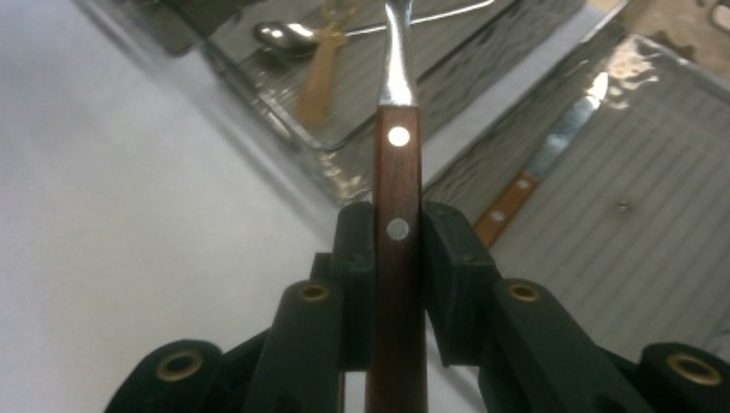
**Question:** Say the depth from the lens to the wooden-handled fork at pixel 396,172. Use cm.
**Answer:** 8.9

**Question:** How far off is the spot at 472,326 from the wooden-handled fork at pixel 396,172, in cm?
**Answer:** 3.8

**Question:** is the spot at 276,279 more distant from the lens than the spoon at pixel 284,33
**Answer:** nope

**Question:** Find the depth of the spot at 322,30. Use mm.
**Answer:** 276

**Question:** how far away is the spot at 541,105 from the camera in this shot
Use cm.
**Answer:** 25.7

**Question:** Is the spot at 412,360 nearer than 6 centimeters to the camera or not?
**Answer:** nope

